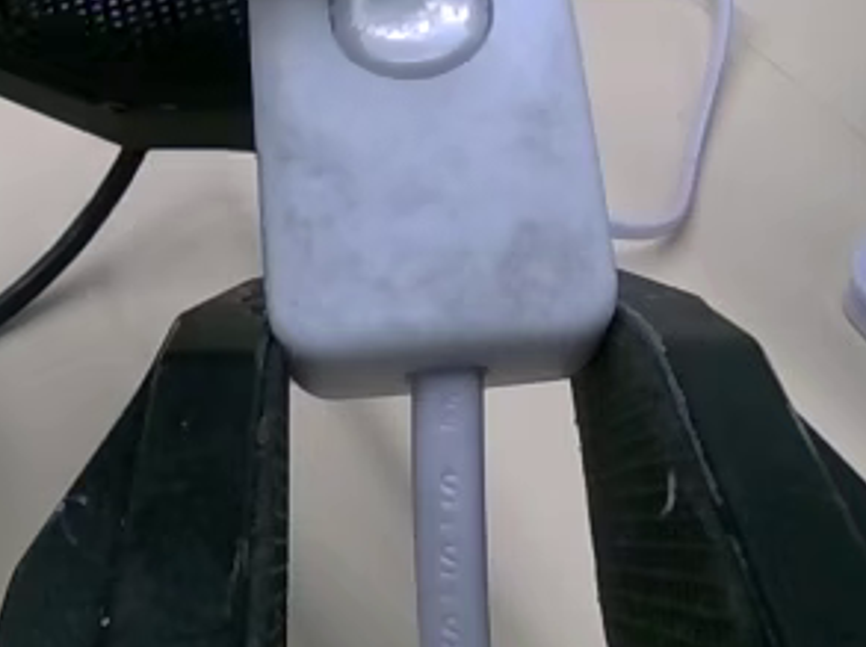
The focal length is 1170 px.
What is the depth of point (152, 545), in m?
0.066
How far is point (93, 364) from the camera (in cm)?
23.8
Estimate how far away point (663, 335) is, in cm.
7.9
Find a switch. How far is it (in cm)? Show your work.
Position in the image: (427, 90)
Edge pixels: (252, 75), (578, 46)
Apparent size = √((578 - 252)² + (75 - 46)²) = 327 px
Actual size ≈ 2.6 cm
Depth = focal length · actual size / apparent size = 1170 · 2.6 / 327 = 9.3 cm
